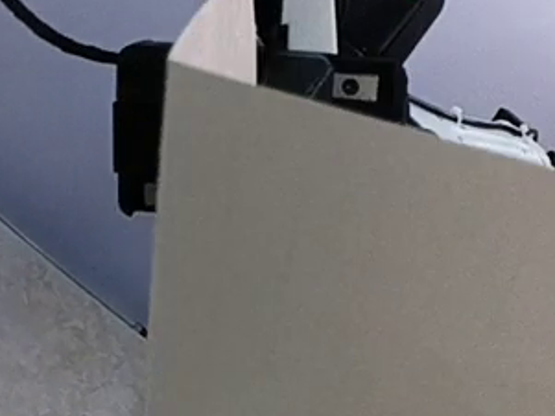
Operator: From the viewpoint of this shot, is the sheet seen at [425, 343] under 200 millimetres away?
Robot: yes
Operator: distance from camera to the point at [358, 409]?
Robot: 91 millimetres
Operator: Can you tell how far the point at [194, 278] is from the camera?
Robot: 81 millimetres
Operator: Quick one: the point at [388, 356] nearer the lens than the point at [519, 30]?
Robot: yes
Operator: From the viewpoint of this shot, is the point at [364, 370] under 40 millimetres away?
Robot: no
